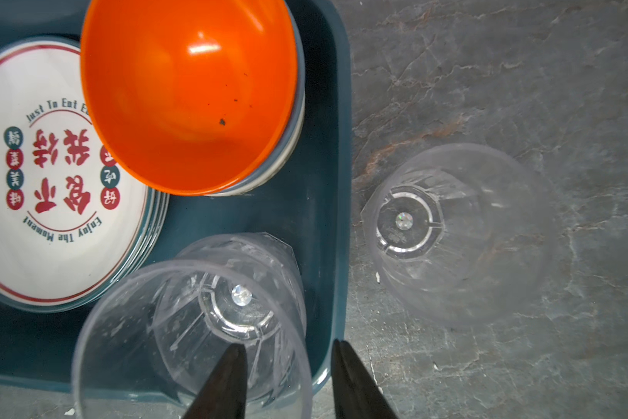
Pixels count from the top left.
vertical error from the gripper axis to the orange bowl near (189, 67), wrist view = Up by 8.7 cm.
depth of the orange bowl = 15.3 cm.
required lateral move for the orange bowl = Left.
